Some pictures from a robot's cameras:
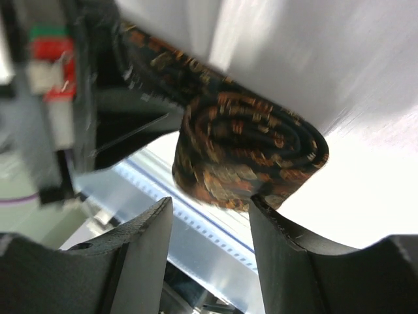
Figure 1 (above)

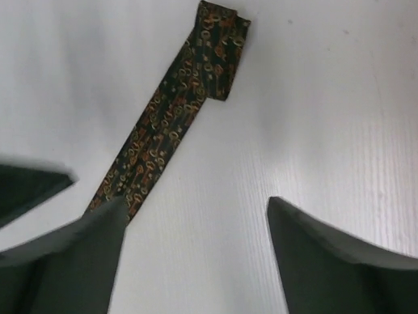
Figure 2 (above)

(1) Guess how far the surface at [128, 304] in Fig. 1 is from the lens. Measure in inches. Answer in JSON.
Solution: {"estimate_in": 3}
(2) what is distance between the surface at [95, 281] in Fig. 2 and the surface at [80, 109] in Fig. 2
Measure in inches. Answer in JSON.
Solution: {"estimate_in": 14}
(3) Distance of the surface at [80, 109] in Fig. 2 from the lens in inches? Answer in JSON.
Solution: {"estimate_in": 17}
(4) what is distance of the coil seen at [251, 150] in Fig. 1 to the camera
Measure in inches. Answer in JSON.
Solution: {"estimate_in": 6}
